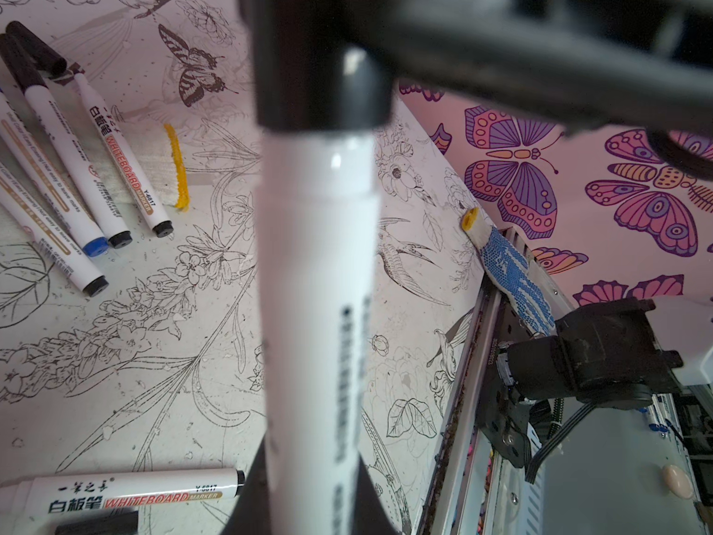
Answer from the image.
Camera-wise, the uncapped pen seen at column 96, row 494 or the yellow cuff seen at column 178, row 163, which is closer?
uncapped pen
